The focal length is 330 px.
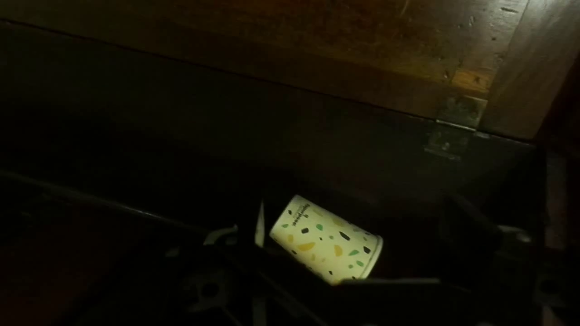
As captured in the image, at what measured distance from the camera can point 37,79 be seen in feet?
1.439

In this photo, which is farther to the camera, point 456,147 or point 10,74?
point 10,74

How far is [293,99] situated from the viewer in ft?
1.228

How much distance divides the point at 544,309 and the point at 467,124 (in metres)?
0.179

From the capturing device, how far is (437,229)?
405 millimetres

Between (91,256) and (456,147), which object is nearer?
(456,147)

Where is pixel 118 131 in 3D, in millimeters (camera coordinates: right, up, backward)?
(-230, 46, -441)

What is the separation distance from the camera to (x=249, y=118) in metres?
0.394

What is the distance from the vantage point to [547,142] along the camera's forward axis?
339mm

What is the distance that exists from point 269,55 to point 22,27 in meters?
0.320

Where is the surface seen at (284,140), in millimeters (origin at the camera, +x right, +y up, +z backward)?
(-8, 30, -396)

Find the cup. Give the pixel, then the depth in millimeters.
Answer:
(326, 242), 352 millimeters

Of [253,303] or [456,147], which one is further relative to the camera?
[456,147]

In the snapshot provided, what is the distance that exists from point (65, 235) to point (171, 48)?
28.7 centimetres

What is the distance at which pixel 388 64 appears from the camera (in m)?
0.340

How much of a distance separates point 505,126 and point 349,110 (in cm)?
16.0

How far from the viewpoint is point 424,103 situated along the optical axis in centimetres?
34.8

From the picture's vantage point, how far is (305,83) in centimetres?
36.5
